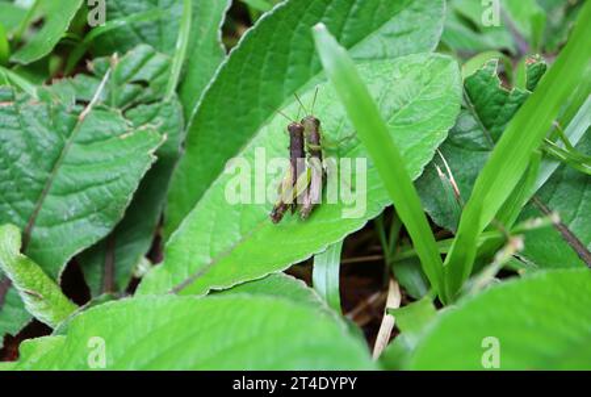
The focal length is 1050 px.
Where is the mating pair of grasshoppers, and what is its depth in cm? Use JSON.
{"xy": [302, 167], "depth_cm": 24.0}
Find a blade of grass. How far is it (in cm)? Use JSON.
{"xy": [380, 150], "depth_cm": 21.2}
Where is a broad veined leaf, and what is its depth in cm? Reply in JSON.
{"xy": [202, 335], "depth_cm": 19.0}
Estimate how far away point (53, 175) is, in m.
0.257
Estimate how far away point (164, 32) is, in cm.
28.4
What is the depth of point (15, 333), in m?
0.250
